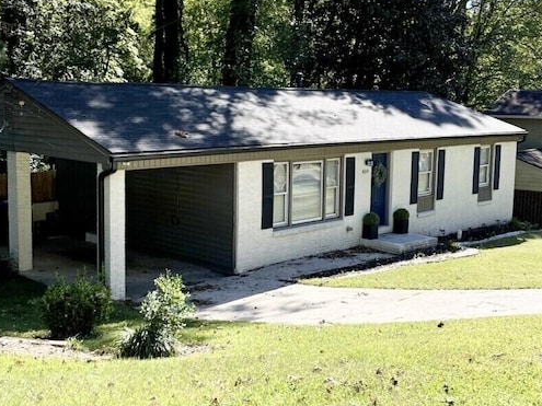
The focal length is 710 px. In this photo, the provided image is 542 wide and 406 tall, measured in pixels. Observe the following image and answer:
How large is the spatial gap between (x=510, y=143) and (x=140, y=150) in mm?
14951

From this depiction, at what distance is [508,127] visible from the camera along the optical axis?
77.4 ft

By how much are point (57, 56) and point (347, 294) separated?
13274mm

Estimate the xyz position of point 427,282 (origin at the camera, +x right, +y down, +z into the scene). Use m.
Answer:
(3.21, 1.64, 14.57)

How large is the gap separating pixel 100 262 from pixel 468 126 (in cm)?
1308

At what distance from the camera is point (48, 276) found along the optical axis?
1470cm

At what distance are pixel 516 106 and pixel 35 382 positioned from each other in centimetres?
2835

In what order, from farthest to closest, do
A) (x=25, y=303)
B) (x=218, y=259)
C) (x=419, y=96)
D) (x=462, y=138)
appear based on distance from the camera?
(x=419, y=96), (x=462, y=138), (x=218, y=259), (x=25, y=303)

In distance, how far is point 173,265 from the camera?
16.0 meters

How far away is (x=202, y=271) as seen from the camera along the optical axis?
50.5ft

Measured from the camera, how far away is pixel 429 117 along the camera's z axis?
2171 centimetres

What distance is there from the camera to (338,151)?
16963mm

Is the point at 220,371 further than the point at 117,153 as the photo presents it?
No

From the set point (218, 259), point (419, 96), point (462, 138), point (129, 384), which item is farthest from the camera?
point (419, 96)

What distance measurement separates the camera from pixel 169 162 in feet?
43.0

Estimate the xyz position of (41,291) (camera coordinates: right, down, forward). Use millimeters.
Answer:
(-4400, 1697, 13576)

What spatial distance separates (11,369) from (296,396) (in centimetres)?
337

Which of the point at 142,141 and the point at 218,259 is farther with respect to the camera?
the point at 218,259

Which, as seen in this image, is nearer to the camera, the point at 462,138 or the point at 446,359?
the point at 446,359

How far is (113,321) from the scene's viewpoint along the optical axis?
11.5 meters

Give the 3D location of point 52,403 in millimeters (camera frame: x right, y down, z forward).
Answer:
(-1970, 1803, 6378)

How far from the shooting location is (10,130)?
47.9 ft

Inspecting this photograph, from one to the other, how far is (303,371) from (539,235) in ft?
56.0
